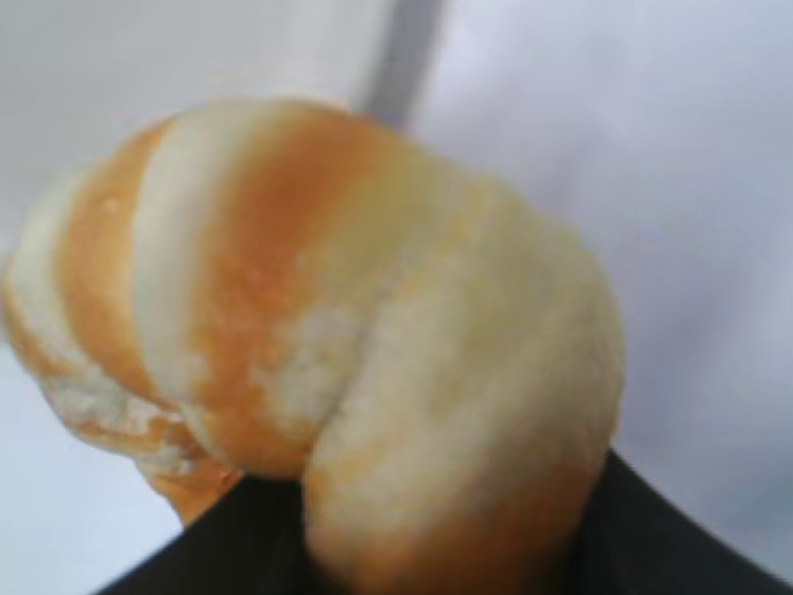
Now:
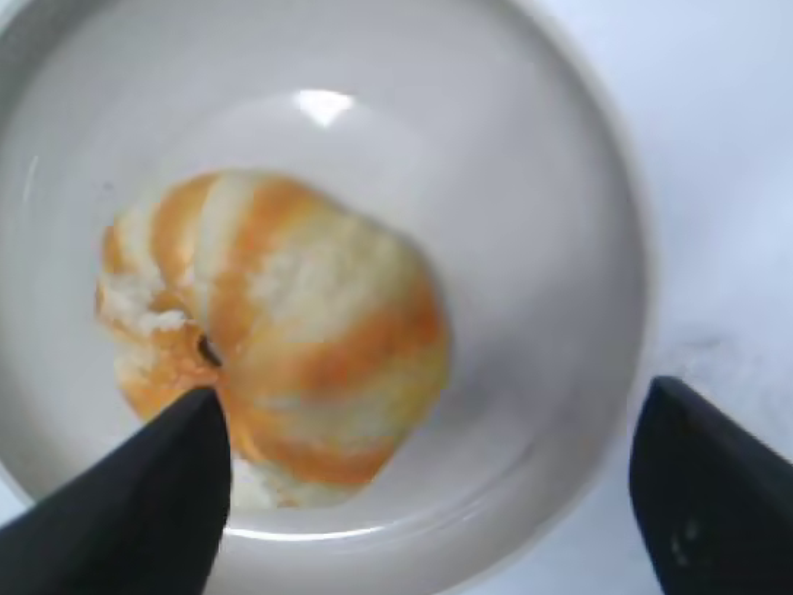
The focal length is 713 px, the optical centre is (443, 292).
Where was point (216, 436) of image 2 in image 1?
on the gripper
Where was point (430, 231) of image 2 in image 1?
out of view
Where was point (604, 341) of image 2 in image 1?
out of view
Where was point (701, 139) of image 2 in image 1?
out of view
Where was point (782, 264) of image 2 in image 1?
out of view
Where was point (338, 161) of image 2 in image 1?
out of view
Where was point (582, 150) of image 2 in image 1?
out of view
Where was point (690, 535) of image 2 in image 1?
on the gripper
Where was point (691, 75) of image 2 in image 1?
out of view
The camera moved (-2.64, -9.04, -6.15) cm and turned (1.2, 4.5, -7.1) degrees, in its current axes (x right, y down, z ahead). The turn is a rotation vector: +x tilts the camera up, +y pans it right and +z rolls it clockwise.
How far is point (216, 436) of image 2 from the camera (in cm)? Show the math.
In image 1: it moves with the camera, so can't triangulate
Estimated depth ≈ 11.3 cm
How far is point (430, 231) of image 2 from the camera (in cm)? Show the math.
In image 1: out of view, so can't triangulate
Estimated depth ≈ 21.6 cm
